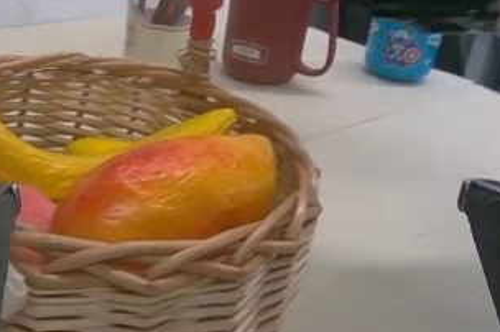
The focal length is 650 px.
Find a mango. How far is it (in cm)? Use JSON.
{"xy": [185, 188], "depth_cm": 25.2}
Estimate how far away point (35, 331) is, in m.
0.205
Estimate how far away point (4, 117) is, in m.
0.357
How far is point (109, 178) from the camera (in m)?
0.253
